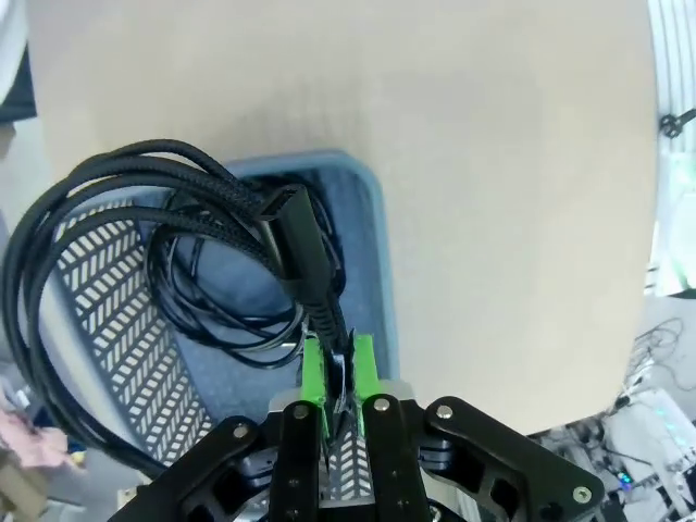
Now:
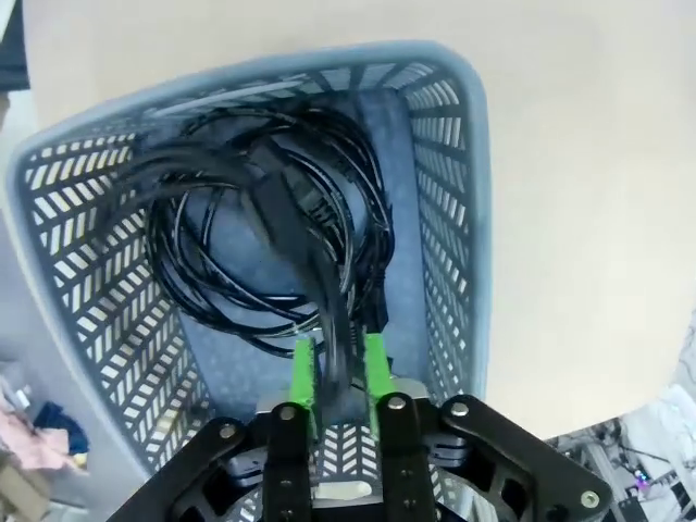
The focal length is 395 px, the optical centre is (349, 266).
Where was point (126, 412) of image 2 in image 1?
[131, 410]
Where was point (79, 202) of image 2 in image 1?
[92, 247]
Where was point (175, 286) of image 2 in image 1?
[170, 308]
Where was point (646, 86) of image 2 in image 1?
[582, 131]
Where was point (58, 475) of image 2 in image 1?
[56, 473]
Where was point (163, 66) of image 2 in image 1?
[155, 128]
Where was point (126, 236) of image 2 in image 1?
[129, 270]
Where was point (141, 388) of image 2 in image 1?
[143, 391]
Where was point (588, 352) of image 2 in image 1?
[530, 367]
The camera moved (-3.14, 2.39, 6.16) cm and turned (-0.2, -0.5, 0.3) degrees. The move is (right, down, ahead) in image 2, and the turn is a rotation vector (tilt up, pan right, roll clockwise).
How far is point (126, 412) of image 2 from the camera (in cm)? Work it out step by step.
Same point in image 1: (131, 410)
Lens distortion: too large to triangulate
Estimated depth ≈ 21.8 cm
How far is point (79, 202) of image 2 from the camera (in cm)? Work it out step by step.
Same point in image 1: (92, 247)
Lens distortion: too large to triangulate
Estimated depth ≈ 19.6 cm
